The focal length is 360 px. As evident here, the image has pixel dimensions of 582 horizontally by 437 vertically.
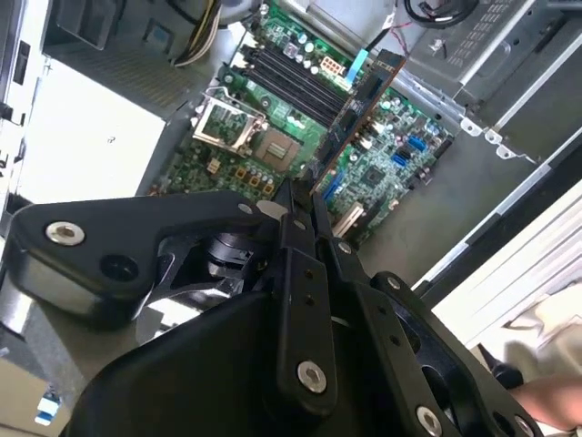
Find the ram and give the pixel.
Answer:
(359,101)

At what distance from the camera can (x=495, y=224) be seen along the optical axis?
267mm

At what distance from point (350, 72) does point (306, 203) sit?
0.240 meters

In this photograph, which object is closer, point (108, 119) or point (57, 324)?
point (57, 324)

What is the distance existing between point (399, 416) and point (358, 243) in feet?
1.318

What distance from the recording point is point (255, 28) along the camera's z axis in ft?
1.106

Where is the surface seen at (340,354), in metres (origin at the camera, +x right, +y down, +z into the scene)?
(0.011, 0.031, 0.081)

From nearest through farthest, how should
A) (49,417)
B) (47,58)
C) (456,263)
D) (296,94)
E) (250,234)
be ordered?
(250,234)
(47,58)
(456,263)
(296,94)
(49,417)

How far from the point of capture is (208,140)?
1.232 feet

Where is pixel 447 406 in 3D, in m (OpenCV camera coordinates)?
(0.039, 0.047, 0.088)

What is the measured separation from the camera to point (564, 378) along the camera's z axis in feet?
2.049

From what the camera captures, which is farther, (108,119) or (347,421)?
(108,119)

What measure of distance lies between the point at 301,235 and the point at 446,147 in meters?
0.330

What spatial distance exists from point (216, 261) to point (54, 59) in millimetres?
205

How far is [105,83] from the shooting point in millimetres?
234

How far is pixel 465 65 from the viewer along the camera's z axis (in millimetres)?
246

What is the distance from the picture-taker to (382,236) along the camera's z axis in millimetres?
430

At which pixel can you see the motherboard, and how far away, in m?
(400,155), 0.391 m

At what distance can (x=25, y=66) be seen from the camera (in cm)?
21.8
